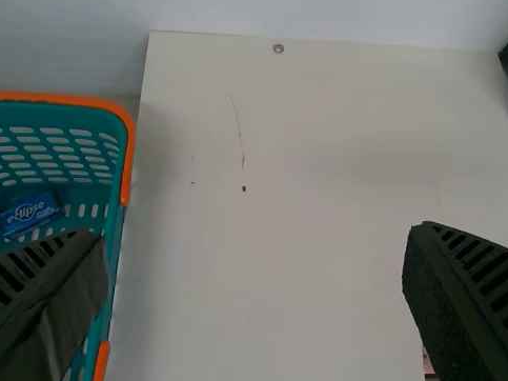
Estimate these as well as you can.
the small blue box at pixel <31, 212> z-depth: 0.553 m
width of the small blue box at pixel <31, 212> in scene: 0.044 m
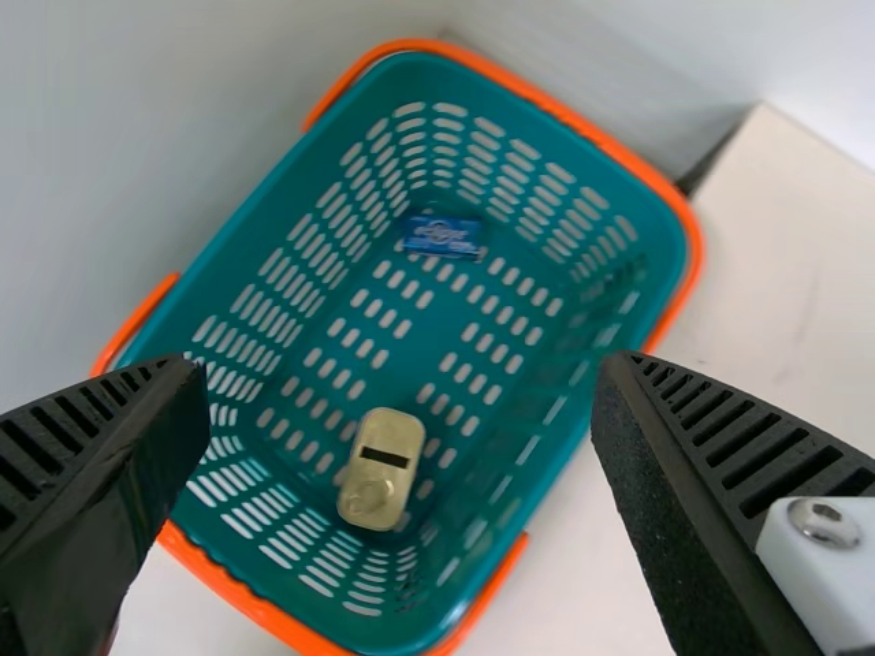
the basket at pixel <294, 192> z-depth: 0.369 m
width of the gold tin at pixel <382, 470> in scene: 0.057 m
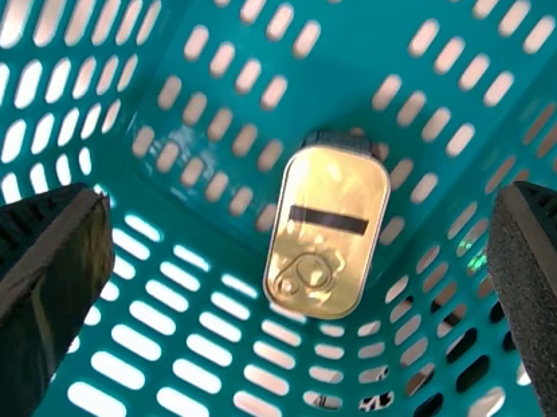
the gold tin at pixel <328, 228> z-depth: 0.283 m
